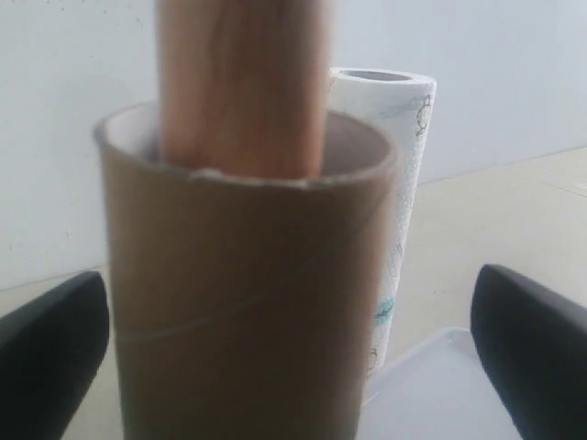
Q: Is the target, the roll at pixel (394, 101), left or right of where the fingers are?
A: right
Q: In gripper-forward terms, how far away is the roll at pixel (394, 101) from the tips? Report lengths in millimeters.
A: 189 millimeters
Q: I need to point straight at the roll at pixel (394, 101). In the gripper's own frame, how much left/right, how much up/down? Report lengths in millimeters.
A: right 64 millimeters / up 30 millimeters
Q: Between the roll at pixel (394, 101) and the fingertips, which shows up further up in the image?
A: the roll at pixel (394, 101)
